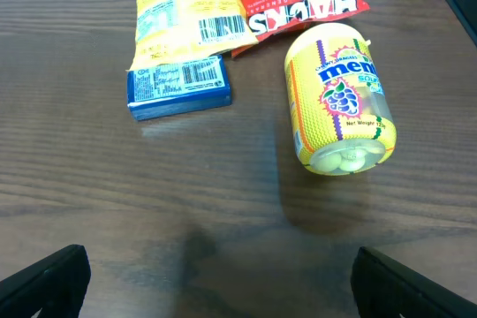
Q1. Measuring distance in pixels from the image's bottom edge, which of the yellow packet located at x=189, y=29 or the blue Oreo pack is closer?
A1. the blue Oreo pack

Q2. If the items were listed from top to bottom as they appear in the image, would the yellow packet located at x=189, y=29 come before the blue Oreo pack?
A2. yes

